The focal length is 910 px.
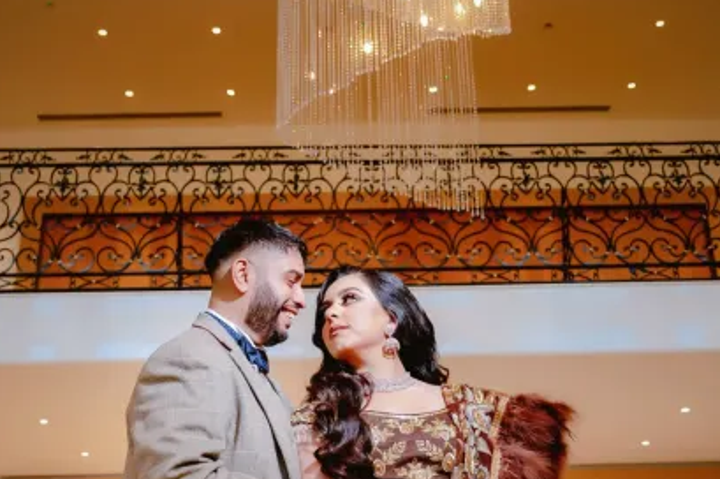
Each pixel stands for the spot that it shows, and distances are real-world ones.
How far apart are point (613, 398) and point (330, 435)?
6.44m

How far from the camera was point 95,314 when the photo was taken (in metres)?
7.05

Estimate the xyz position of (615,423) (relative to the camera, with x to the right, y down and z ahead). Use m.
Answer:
(2.44, 1.76, 8.60)

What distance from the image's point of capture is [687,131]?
11363 millimetres

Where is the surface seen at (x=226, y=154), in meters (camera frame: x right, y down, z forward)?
(-1.60, -1.01, 10.97)

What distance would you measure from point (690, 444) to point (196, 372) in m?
8.79

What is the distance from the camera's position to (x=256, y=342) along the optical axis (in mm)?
2094

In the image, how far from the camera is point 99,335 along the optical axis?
6971mm

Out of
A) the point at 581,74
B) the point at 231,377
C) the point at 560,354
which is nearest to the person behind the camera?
the point at 231,377

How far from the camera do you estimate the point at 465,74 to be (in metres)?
5.56

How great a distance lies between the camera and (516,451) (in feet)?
6.15

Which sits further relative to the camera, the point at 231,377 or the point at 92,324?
the point at 92,324

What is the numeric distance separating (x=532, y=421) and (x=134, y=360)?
541cm

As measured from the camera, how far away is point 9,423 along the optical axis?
8164mm

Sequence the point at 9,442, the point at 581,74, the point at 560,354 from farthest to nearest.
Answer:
1. the point at 581,74
2. the point at 9,442
3. the point at 560,354

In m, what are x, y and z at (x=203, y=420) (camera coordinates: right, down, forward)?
(-0.30, 0.35, 1.73)

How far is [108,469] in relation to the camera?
990cm

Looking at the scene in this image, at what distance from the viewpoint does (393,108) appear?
5.51 metres

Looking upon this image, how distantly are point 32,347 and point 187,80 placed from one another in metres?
4.28

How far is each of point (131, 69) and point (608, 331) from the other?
19.5 feet

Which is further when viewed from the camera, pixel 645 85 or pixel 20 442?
pixel 645 85

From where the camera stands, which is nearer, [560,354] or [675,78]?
[560,354]

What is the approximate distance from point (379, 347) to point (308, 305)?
4946 mm
